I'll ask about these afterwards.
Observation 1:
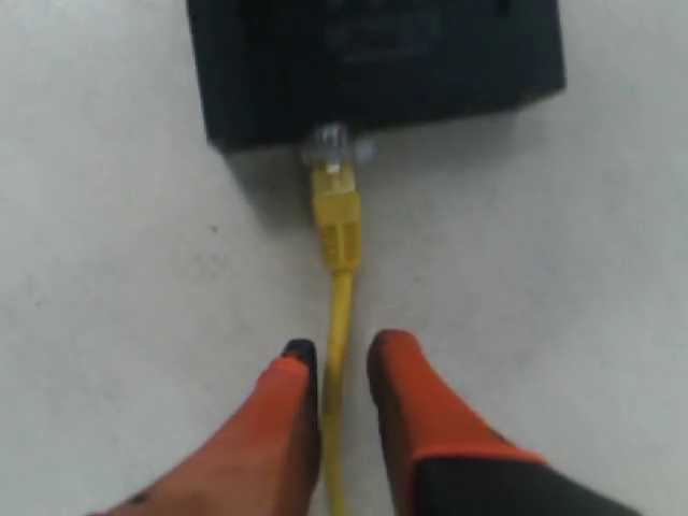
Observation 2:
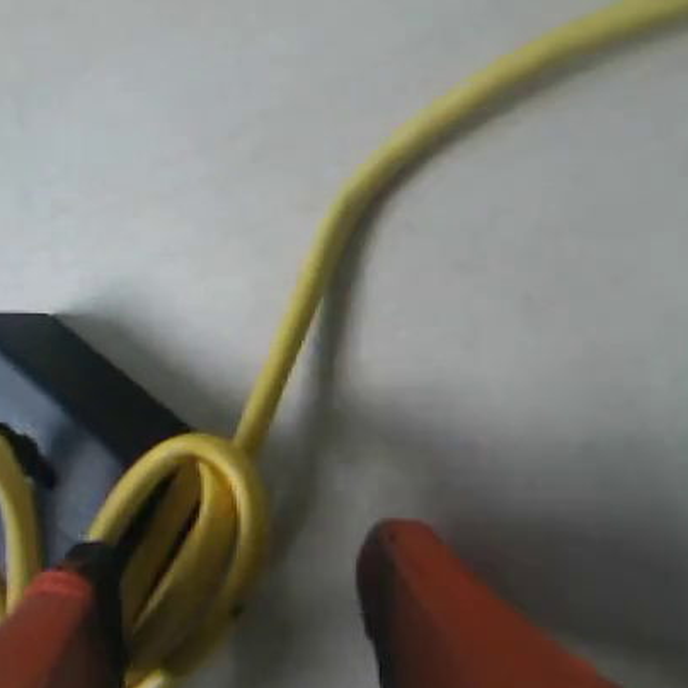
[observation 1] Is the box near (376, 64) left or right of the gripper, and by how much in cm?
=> right by 0.7
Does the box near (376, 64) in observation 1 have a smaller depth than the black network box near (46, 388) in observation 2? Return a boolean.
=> true
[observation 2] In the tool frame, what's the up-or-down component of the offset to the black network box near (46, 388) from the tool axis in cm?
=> up by 1.9
